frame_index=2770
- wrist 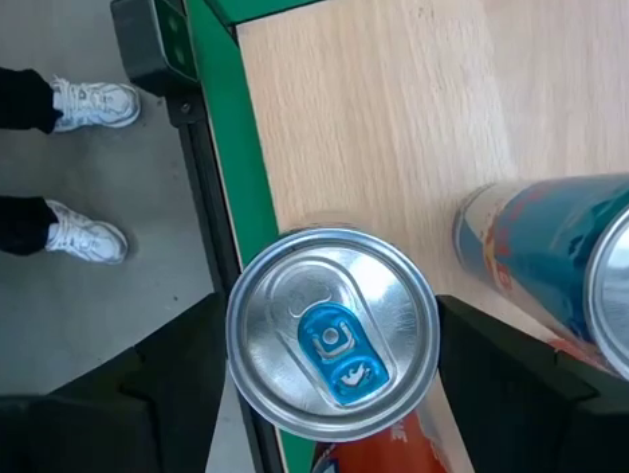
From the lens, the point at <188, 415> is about 7 cm away.
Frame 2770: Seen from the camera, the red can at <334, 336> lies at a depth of 9 cm.
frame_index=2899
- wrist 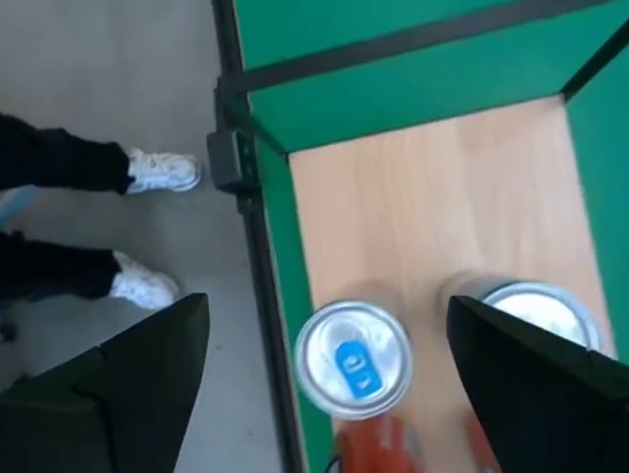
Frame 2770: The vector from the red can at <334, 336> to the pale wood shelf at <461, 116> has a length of 17 cm.
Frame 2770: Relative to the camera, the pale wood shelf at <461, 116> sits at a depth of 22 cm.
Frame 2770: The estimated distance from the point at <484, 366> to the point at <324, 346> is 3 cm.
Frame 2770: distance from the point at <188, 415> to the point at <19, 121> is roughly 115 cm
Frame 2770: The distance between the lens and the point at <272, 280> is 9 cm.
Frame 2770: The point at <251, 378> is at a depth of 9 cm.
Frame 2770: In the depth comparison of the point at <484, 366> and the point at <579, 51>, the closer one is the point at <484, 366>.
